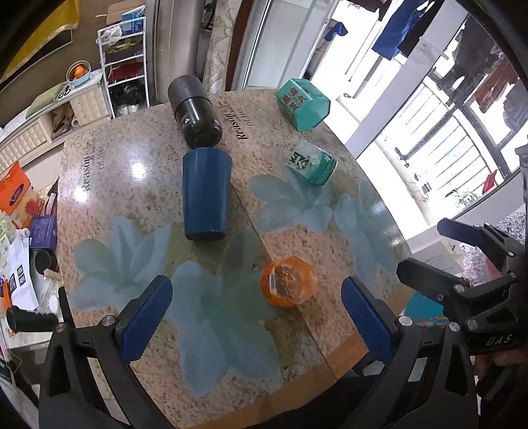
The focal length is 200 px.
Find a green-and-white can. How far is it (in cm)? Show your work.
Location: (313, 163)
Endpoints: (293, 151), (331, 175)
Apparent span = sqrt((331 - 293)^2 + (175 - 151)^2) = 45 px
Real span: about 7.8 cm
Depth = focal length * real span / apparent span = 200 * 7.8 / 45 = 34.7 cm
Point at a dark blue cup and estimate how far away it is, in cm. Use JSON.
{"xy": [205, 195], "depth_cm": 23.9}
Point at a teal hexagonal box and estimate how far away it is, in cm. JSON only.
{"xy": [302, 102], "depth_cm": 37.2}
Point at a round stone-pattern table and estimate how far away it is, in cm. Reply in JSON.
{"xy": [99, 185], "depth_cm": 25.9}
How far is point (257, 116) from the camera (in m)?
0.421
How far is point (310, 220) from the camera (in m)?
0.336
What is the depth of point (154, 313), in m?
0.081
